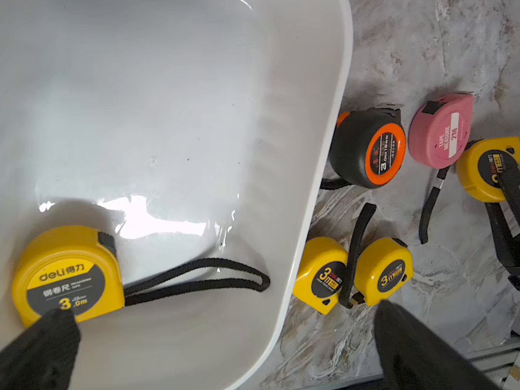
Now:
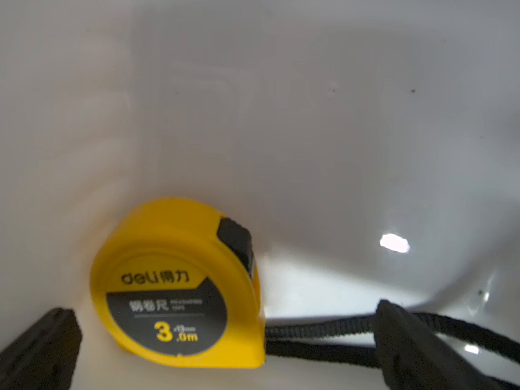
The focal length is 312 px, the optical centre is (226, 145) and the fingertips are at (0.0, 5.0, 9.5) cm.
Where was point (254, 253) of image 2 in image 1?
[116, 248]
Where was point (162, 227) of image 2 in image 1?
[65, 244]
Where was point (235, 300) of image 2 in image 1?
[110, 274]
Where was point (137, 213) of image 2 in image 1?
[43, 238]
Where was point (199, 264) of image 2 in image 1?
[90, 258]
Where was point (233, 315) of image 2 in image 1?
[108, 283]
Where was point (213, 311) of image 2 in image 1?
[97, 282]
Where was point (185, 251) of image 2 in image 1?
[80, 254]
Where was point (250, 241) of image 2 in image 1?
[113, 241]
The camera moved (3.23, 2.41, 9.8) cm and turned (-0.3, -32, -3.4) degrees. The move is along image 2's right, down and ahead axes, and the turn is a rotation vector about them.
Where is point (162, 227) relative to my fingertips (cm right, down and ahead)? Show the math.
Match in image 1: (65, 244)
Lens distortion: small
Corrected for the turn = (65, 244) rotated by (0.3, 32, 3.4) degrees = (247, 227)
Disparity in x = 247 - 162 = 85 px
Pixels from centre = 247 - 226 = 21 px
Depth = (focal length * move right - pixels from centre * move ahead) / disparity = (312 * 3.23 - 21 * 9.8) / 85 = (1007.76 - 205.8) / 85 = 801.96 / 85 = 9.4 cm
Right of the camera: about -1.9 cm
Down from the camera: about 2.3 cm
From the fingertips = (right, down, depth) - fingertips = (-1.9, 2.3, 9.4) - (0.0, 5.0, 9.5) = (-1.9, -2.7, -0.1) cm
If I closed now, would that point be between the fingertips? no
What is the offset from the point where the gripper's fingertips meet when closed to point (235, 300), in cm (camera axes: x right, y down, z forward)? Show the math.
Match in image 1: (110, 274)
Lens distortion: small
Corrected for the turn = (110, 274) rotated by (0.3, 32, 3.4) degrees = (283, 264)
Disparity in x = 283 - 235 = 48 px
Pixels from centre = 283 - 226 = 57 px
Depth = (focal length * move right - pixels from centre * move ahead) / disparity = (312 * 3.23 - 57 * 9.8) / 48 = (1007.76 - 558.6) / 48 = 449.16 / 48 = 9.4 cm
Right of the camera: about 0.3 cm
Down from the camera: about 4.4 cm
From the fingertips = (right, down, depth) - fingertips = (0.3, 4.4, 9.4) - (0.0, 5.0, 9.5) = (0.3, -0.6, -0.1) cm
If I closed now, would that point be between the fingertips? yes
